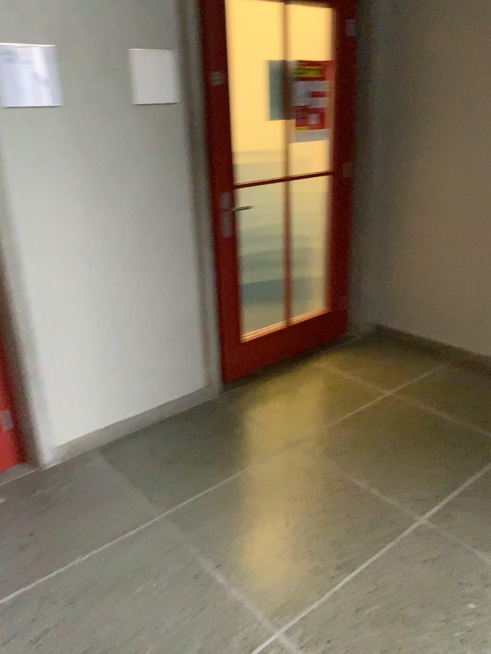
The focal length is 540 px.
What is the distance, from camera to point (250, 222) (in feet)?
9.77

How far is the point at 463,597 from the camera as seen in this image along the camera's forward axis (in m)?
1.69

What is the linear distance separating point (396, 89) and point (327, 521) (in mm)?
2493

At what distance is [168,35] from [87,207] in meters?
0.82

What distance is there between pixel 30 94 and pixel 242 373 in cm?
181

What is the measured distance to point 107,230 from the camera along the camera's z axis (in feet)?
7.80

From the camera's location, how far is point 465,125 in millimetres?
2967

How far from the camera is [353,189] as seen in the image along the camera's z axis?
3.44 meters

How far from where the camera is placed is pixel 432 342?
11.4ft

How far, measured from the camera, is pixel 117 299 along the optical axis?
8.20ft

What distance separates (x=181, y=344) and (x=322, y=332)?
1.14 m

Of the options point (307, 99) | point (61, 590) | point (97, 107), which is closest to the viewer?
point (61, 590)

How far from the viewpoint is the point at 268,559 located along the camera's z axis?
1867 mm

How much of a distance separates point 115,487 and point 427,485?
4.20 feet

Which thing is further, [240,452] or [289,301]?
[289,301]

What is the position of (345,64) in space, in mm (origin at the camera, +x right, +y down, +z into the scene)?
(579, -1473, 3129)

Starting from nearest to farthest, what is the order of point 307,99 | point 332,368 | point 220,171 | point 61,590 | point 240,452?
point 61,590, point 240,452, point 220,171, point 307,99, point 332,368

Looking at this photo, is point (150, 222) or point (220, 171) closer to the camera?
point (150, 222)

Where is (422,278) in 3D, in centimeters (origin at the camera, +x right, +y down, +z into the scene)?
(112, -26, 343)

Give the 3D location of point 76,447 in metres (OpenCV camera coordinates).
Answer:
(-0.77, 0.59, 2.51)

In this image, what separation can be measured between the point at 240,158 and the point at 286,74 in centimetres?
53

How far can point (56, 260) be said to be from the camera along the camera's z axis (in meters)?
2.27

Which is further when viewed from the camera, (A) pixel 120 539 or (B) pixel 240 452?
(B) pixel 240 452
